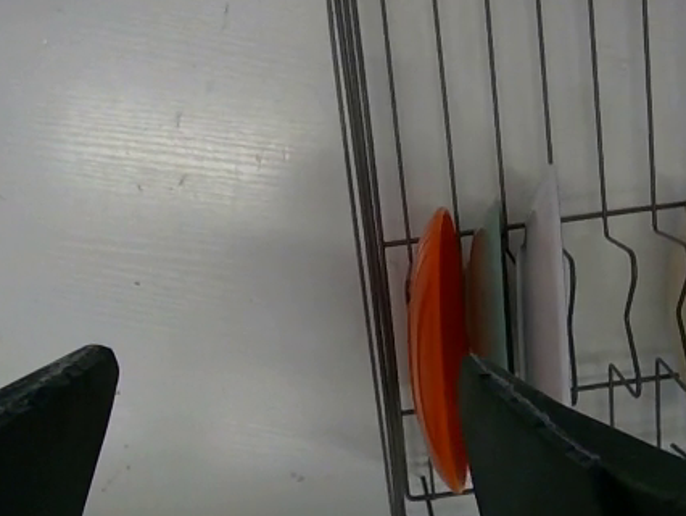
Q1. Can you see if the rack at column 595, row 39 is left of the fingertips?
Options: Yes | No
A1. No

Q2. Along the gripper's pointing direction, how far is the fingertip plane from the rack at column 595, row 39?
Options: 0.28 m | 0.15 m | 0.53 m
A2. 0.28 m

